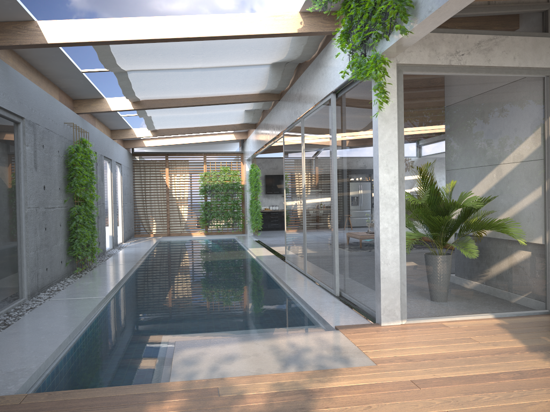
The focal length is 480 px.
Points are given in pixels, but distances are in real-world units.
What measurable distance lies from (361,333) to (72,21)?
4720mm

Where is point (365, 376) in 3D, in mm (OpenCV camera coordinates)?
(658, 1244, 3465)

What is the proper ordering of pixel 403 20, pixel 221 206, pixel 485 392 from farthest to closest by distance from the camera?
pixel 221 206, pixel 403 20, pixel 485 392

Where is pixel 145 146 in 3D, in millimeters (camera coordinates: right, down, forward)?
(-4385, -2033, 16168)

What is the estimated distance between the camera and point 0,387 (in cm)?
344

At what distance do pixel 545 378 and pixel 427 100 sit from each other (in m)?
2.81

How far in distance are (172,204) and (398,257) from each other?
1436 cm

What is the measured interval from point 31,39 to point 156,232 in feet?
41.6

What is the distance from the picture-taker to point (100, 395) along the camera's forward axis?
323cm

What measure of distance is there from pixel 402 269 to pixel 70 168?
6.06 m

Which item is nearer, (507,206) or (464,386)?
(464,386)

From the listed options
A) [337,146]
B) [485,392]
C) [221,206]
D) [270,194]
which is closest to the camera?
[485,392]

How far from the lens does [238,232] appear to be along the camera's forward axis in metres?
18.0

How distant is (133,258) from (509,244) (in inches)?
327

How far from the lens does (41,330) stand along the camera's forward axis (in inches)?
195

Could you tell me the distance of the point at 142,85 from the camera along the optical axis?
27.7 feet

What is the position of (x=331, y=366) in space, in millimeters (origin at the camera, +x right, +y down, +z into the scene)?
(437, 1252, 3706)

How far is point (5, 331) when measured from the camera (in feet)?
16.2

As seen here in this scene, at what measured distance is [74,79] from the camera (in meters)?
8.06

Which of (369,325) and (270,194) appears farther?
(270,194)

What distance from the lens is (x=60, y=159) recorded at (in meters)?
8.16

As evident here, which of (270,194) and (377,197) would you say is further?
(270,194)

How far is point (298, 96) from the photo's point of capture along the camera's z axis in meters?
8.37
